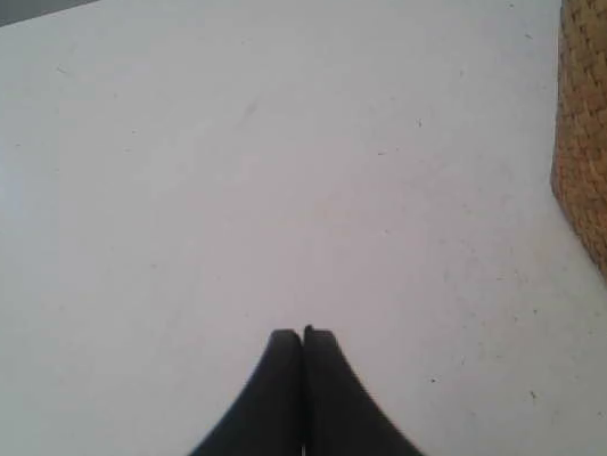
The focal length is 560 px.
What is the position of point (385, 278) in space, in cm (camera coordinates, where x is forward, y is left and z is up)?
(29.5, -4.3, -2.7)

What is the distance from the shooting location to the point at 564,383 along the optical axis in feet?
0.788

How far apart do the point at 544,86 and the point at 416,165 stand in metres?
0.119

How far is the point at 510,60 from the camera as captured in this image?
1.392ft

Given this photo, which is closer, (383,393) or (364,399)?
(364,399)

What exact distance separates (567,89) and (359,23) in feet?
1.101

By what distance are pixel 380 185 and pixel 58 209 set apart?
0.727 ft

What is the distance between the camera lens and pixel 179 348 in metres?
0.285

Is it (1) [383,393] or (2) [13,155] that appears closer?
(1) [383,393]

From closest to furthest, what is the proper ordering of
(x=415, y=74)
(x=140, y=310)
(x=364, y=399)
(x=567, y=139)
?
1. (x=364, y=399)
2. (x=567, y=139)
3. (x=140, y=310)
4. (x=415, y=74)

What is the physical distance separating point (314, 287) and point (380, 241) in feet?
0.156

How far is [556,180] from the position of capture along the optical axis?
295mm

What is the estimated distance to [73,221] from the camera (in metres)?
0.374

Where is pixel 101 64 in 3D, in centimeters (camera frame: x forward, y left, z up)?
(54.8, 19.8, 16.0)

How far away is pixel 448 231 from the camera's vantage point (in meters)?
0.312

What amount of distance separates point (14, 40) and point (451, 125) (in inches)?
20.29

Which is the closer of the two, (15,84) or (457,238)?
(457,238)

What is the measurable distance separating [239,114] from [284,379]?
1.200 ft

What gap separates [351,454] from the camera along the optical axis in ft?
0.239

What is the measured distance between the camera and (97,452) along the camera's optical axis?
252 mm

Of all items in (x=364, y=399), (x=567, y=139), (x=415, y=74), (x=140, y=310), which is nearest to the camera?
(x=364, y=399)

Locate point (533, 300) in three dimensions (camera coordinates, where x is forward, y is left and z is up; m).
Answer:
(0.272, -0.110, -0.034)

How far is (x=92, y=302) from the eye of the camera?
12.50 inches
